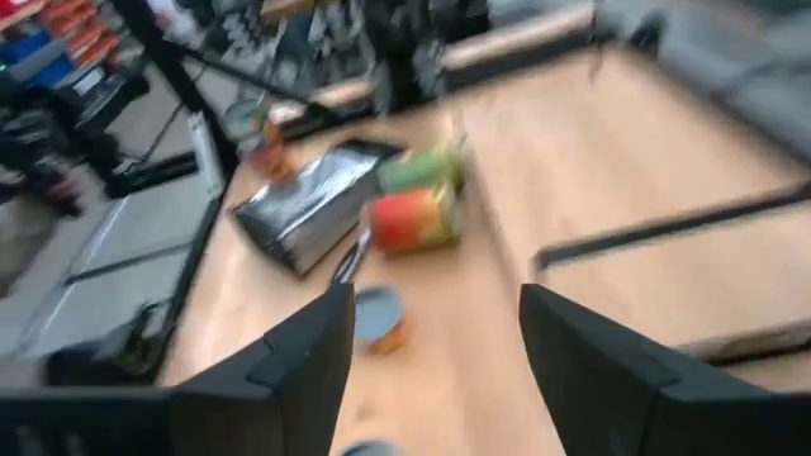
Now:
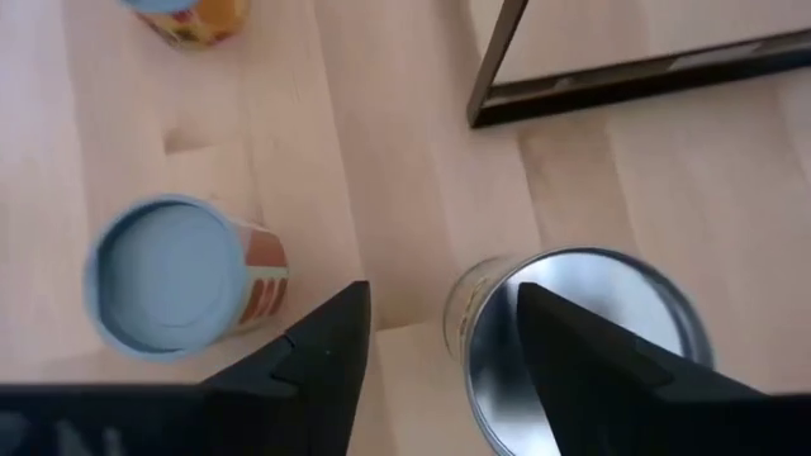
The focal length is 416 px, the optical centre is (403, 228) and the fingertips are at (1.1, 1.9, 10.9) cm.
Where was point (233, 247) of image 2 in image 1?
out of view
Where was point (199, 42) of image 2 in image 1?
[381, 353]
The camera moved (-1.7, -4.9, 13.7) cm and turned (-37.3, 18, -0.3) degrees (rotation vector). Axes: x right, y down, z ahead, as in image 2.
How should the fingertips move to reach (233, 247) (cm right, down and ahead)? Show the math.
Match in image 1: out of view, so can't triangulate
Estimated depth ≈ 16.1 cm
Right of the camera = (x - centre x) · depth / focal length = (233 - 403) · 16.1 / 416 = -6.6 cm
Down from the camera = (y - centre y) · depth / focal length = (247 - 228) · 16.1 / 416 = 0.7 cm
From the fingertips = (right, down, depth) - fingertips = (-6.6, 0.7, 16.1) - (1.1, 1.9, 10.9) = (-7.7, -1.2, 5.2) cm
Would closing now pinch that exact spot? no
